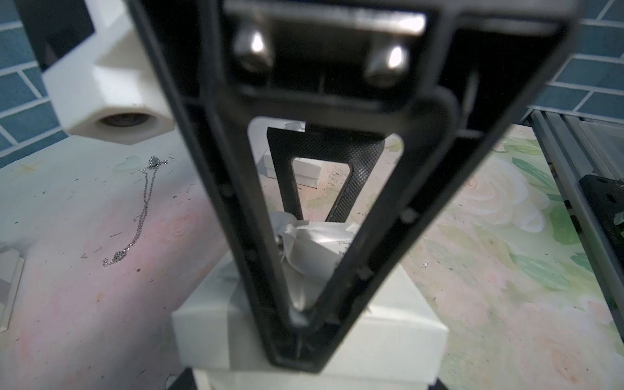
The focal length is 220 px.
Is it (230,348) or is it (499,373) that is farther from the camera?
(499,373)

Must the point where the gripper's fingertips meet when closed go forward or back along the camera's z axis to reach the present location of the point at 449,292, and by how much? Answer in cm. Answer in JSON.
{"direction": "forward", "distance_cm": 10.1}

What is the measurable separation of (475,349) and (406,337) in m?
0.166

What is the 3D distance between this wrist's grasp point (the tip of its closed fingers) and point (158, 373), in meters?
0.134

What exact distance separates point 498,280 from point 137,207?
1.264 ft

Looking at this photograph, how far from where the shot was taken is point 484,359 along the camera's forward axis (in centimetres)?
16.4

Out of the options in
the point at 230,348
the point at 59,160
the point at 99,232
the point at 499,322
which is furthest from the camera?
the point at 59,160

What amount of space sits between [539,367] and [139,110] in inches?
11.18

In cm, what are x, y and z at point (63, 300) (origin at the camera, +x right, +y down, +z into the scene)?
(-20.8, 7.3, 18.7)

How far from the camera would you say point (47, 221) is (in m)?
0.242

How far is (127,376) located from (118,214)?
16.7cm

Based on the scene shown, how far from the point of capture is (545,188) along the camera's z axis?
289 millimetres

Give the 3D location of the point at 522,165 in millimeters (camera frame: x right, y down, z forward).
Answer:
(319, -60, 320)

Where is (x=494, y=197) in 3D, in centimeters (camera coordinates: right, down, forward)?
(23.8, -1.4, 27.5)

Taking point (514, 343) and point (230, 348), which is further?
point (514, 343)

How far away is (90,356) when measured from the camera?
0.530 ft

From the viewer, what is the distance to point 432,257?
21.8 cm

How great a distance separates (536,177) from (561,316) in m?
0.200

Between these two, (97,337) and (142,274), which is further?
(142,274)

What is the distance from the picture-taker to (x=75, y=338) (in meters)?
0.169

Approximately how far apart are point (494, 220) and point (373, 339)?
277 mm

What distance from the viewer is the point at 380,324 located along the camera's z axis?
6.1 centimetres

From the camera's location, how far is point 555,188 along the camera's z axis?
290 mm

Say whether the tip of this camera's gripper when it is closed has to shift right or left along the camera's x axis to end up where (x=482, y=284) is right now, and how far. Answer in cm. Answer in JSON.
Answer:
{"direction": "right", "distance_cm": 16.5}

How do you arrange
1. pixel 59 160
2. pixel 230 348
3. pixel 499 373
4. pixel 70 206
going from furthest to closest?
pixel 59 160 → pixel 70 206 → pixel 499 373 → pixel 230 348

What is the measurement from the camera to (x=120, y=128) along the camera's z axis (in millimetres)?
78

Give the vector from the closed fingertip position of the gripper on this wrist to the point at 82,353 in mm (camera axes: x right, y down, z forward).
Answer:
(-167, 50, 67)
